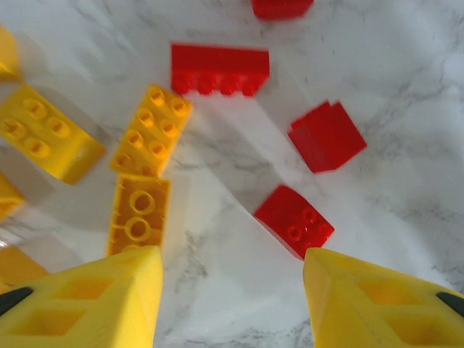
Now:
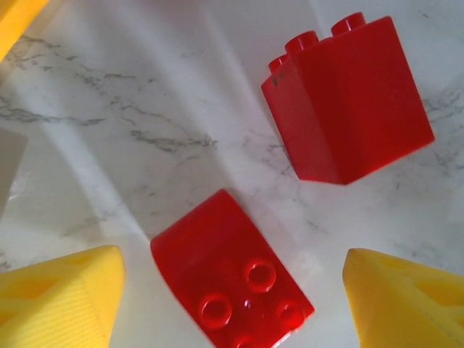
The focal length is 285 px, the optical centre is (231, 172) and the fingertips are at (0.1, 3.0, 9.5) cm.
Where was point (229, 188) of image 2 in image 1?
[282, 183]
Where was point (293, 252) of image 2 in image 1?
[318, 209]
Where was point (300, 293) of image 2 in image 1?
[327, 222]
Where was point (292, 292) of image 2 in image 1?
[323, 222]
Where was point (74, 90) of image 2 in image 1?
[206, 152]
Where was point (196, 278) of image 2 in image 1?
[282, 221]
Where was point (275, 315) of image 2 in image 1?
[318, 232]
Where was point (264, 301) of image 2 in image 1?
[312, 227]
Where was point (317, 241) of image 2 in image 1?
[327, 202]
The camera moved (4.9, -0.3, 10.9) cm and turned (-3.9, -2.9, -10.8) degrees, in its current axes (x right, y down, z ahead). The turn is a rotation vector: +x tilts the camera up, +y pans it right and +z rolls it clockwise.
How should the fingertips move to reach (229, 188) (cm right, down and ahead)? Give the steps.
In image 1: (282, 183)
Lens distortion: small
With the camera's turn undone = (282, 183) rotated by (3.9, 2.9, 10.8) degrees = (296, 175)
Shift in x = 296 - 229 = 67 px
Pixels from centre = 296 - 231 = 65 px
Depth = (focal length * move right - pixels from centre * move ahead) / shift = (285 * 4.9 - 65 * 10.9) / 67 = (1396.5 - 708.5) / 67 = 688 / 67 = 10.3 cm
Right of the camera = (x - centre x) * depth / focal length = (229 - 231) * 10.3 / 285 = -0.1 cm
Down from the camera = (y - centre y) * depth / focal length = (188 - 172) * 10.3 / 285 = 0.6 cm
Offset = (right, down, depth) - fingertips = (-0.1, 0.6, 10.3) - (0.1, 3.0, 9.5) = (-0.2, -2.4, 0.8) cm
Between the fingers? no
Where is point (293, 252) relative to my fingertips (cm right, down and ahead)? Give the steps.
In image 1: (318, 209)
Lens distortion: small
With the camera's turn undone = (318, 209) rotated by (3.9, 2.9, 10.8) degrees = (326, 207)
Shift in y = 207 - 252 = -45 px
Pixels from centre = 207 - 172 = 35 px
Depth = (focal length * move down - pixels from centre * move ahead) / shift = (285 * (-0.3) - 35 * 10.9) / (-45) = (-85.5 - 381.5) / (-45) = -467 / (-45) = 10.4 cm
Right of the camera = (x - centre x) * depth / focal length = (293 - 231) * 10.4 / 285 = 2.3 cm
Down from the camera = (y - centre y) * depth / focal length = (252 - 172) * 10.4 / 285 = 2.9 cm
Offset = (right, down, depth) - fingertips = (2.3, 2.9, 10.4) - (0.1, 3.0, 9.5) = (2.2, -0.1, 0.9) cm
Between the fingers? maybe
